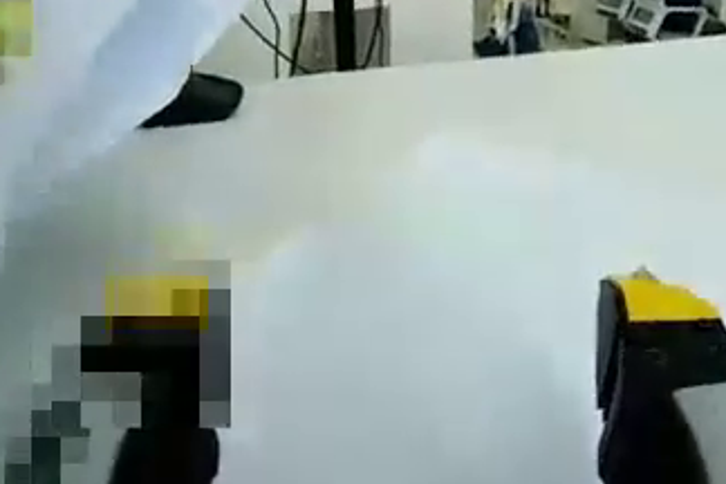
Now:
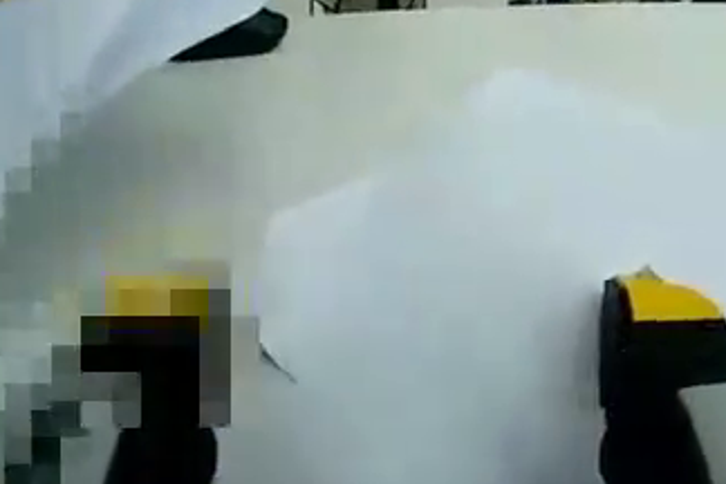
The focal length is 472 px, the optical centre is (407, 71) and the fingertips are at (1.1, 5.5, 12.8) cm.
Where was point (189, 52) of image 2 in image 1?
[152, 121]
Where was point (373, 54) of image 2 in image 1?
[327, 116]
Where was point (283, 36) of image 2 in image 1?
[239, 104]
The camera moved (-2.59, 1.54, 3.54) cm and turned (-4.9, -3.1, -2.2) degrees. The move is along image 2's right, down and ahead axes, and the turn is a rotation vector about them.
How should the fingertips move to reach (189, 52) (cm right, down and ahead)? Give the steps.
Same point in image 1: (152, 121)
Lens distortion: too large to triangulate
Estimated depth ≈ 30.4 cm
Right of the camera ≈ -15.2 cm
Down from the camera ≈ -1.3 cm
From the fingertips = (right, down, depth) − fingertips = (-15.2, -1.3, 30.4) − (1.1, 5.5, 12.8) = (-16.3, -6.8, 17.6) cm
If I closed now, would that point be between the fingertips? no
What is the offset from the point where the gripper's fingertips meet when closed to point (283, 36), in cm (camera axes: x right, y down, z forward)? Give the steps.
Same point in image 1: (239, 104)
Lens distortion: too large to triangulate
Estimated depth ≈ 33.1 cm
Right of the camera ≈ -8.9 cm
Down from the camera ≈ -2.5 cm
From the fingertips = (right, down, depth) − fingertips = (-8.9, -2.5, 33.1) − (1.1, 5.5, 12.8) = (-10.0, -8.0, 20.3) cm
If I closed now, would that point be between the fingertips? no
